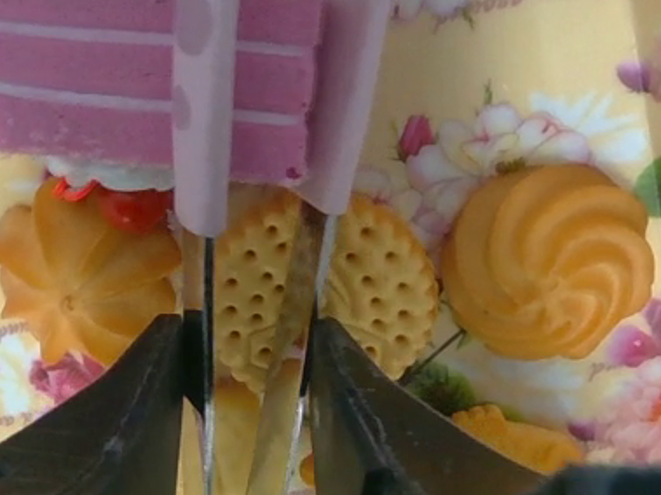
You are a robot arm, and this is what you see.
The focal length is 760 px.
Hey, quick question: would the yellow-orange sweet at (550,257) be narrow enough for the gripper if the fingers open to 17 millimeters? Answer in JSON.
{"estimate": false}
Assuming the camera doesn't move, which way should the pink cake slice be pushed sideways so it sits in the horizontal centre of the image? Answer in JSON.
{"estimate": "right"}
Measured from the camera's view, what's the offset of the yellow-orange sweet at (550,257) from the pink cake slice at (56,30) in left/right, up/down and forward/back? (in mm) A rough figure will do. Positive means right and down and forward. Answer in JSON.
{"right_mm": 87, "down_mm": 36, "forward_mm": 26}
